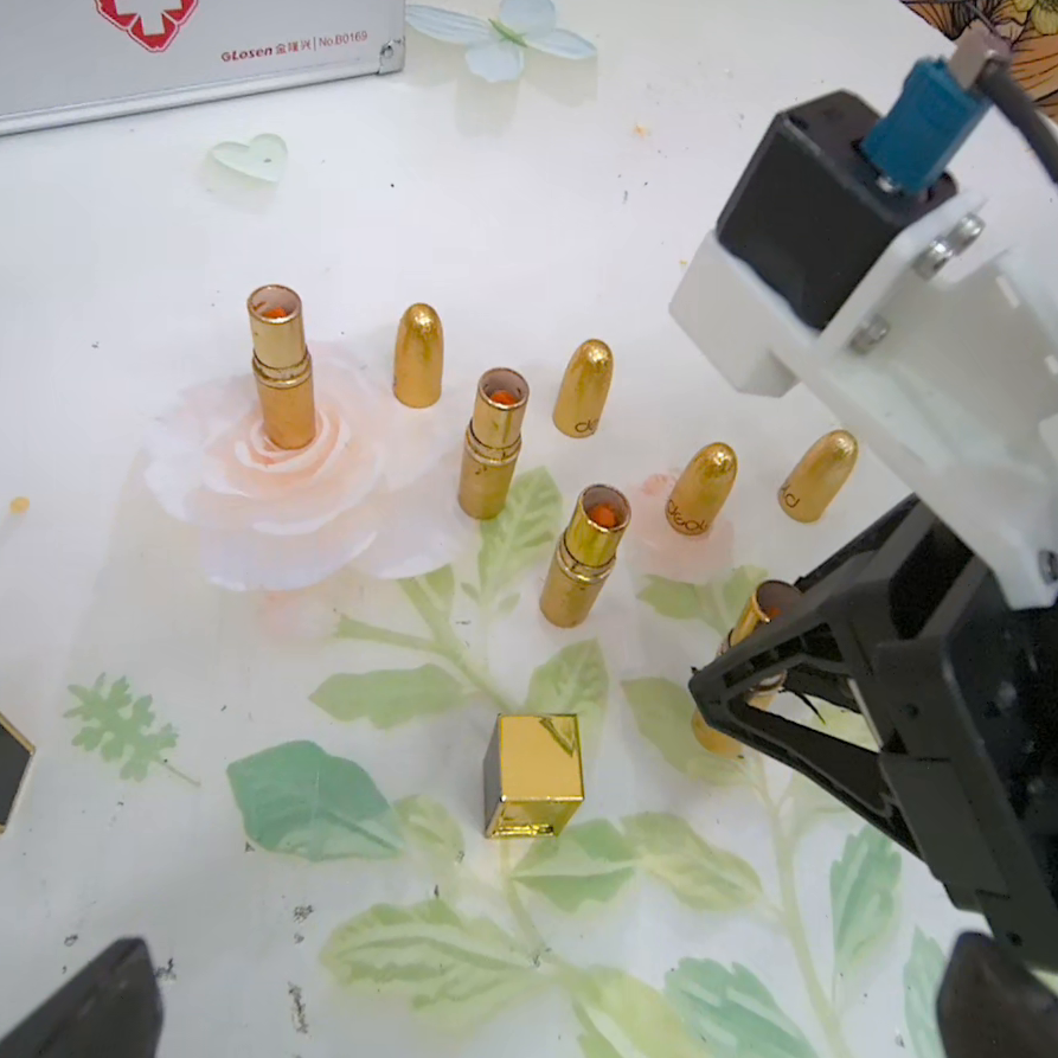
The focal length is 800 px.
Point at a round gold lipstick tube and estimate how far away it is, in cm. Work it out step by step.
Position in the image: (280, 333)
Edges: (274, 286), (289, 449)
Size in pixels = √((289 − 274)² + (449 − 286)²) = 164 px
Actual size ≈ 5.8 cm
Distance from the camera = focal length × actual size / size in pixels = 800 × 5.8 / 164 = 28.3 cm
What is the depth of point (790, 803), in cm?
26.7
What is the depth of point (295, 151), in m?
0.393
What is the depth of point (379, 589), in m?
0.280
